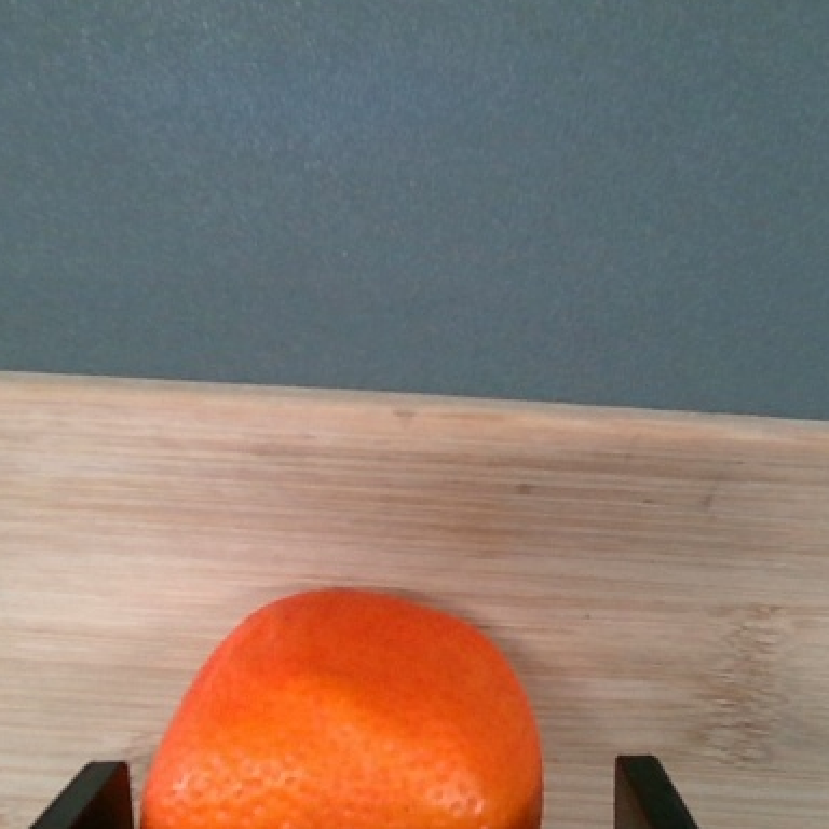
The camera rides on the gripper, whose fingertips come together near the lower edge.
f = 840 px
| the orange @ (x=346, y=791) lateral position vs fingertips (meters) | 0.002 left |
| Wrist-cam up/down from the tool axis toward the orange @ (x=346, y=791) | up |
